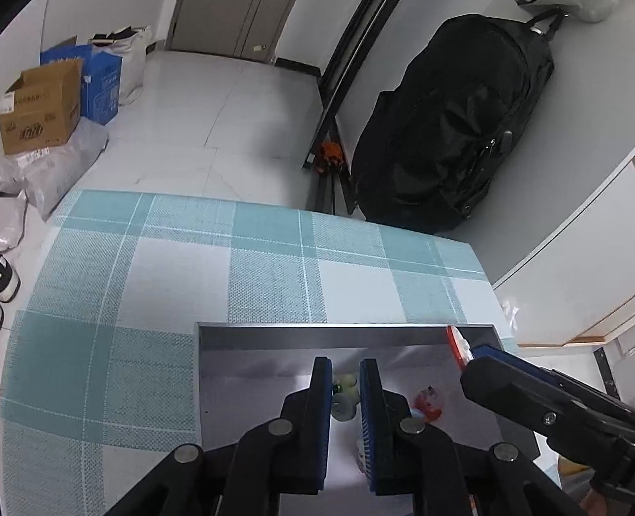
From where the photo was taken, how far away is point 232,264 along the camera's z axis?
0.218 meters

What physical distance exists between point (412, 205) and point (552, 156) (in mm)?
246

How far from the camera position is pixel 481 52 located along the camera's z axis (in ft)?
1.021

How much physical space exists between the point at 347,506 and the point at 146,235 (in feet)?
0.749

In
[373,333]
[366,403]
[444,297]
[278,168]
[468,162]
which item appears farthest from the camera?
[278,168]

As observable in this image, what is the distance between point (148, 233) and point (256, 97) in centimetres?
152.8

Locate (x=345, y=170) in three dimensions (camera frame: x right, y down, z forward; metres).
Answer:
(0.096, -0.312, 1.048)

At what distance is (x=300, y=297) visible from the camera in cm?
22.0

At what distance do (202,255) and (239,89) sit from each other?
1.610 m

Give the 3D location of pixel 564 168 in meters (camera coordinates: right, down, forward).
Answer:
(0.349, -0.144, 0.317)

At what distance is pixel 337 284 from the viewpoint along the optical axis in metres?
0.241

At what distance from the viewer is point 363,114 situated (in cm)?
102.9

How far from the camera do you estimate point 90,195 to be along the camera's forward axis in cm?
20.6

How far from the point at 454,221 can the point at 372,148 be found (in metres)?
0.207

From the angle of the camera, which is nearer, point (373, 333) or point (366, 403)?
point (366, 403)

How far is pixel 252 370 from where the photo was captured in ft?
0.522

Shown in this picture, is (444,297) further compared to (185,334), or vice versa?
(444,297)

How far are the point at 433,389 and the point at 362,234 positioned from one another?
6.34 inches

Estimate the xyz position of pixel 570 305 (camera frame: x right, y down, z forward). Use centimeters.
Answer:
(62.0, 9.7, 54.8)

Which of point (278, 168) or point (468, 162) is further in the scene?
point (278, 168)

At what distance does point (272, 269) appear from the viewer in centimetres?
22.9

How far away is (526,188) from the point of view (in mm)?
386

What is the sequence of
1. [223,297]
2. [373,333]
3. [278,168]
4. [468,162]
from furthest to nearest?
1. [278,168]
2. [468,162]
3. [223,297]
4. [373,333]
